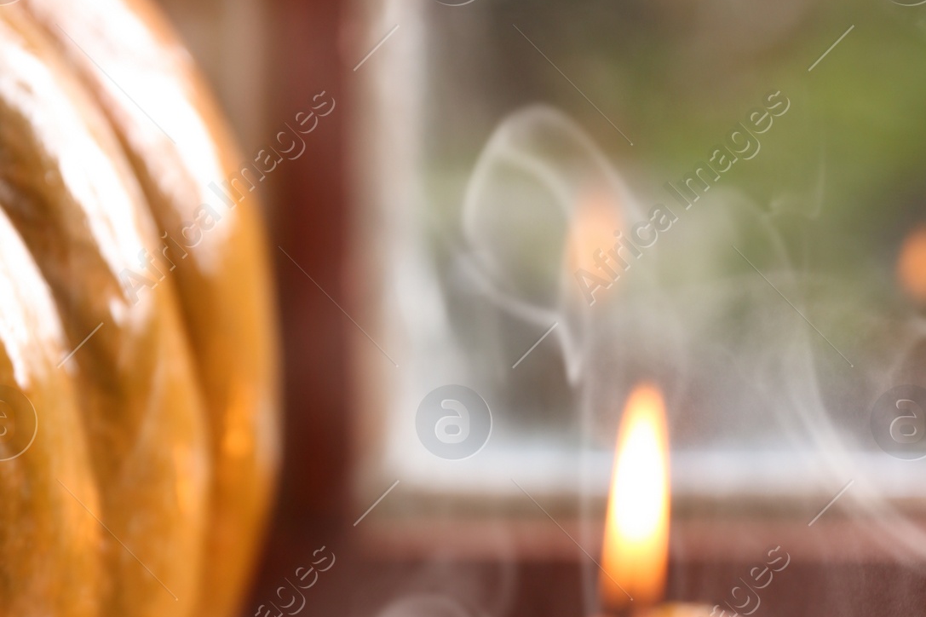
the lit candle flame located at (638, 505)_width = 0.01 m
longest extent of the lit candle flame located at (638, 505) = 0.04 m
